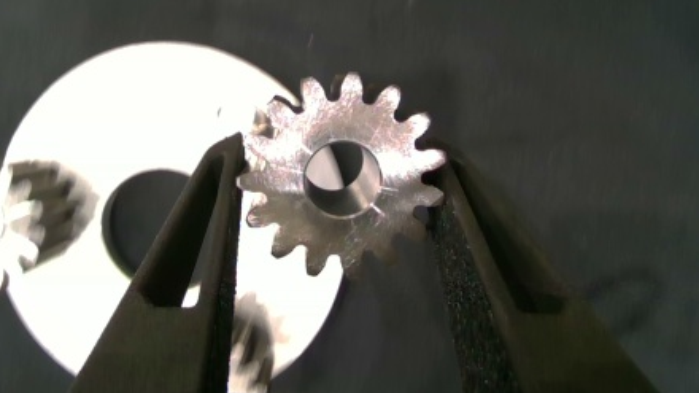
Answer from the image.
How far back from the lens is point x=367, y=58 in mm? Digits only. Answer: 191
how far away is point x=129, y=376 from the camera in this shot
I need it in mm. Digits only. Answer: 66
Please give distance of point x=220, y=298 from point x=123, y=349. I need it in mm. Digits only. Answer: 16
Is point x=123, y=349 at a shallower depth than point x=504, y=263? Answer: yes
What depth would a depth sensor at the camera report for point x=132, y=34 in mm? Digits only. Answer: 184
